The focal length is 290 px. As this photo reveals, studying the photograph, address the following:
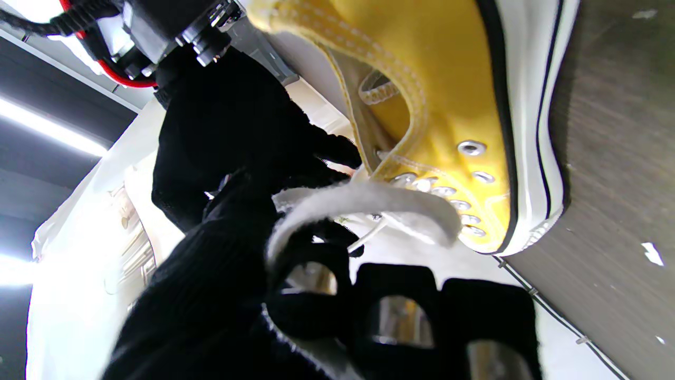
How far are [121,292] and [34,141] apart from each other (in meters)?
3.58

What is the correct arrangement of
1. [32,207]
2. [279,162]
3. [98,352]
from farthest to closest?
[32,207], [98,352], [279,162]

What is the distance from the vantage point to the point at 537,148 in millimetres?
121

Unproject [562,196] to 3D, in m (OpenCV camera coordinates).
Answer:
(0.122, -0.005, 0.148)

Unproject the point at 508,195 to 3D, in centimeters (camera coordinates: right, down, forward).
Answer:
(7.8, -0.4, 12.4)

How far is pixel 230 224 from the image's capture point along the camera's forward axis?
3.92 inches

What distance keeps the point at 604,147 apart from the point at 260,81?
0.559ft

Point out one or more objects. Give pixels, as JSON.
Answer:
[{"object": "flat white lace", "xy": [363, 202]}, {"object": "eyelets", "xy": [460, 206]}]

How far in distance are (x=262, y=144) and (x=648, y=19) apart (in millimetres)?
161

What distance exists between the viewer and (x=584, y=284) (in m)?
0.22

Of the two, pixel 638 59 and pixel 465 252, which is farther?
pixel 465 252

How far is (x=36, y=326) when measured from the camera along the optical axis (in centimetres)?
77.9

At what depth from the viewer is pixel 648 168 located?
0.10m

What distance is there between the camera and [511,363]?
71 millimetres

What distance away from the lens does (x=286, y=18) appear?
0.06 m

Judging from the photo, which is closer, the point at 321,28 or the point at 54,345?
the point at 321,28

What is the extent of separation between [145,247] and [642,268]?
0.81 m

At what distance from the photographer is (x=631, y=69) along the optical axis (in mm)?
78
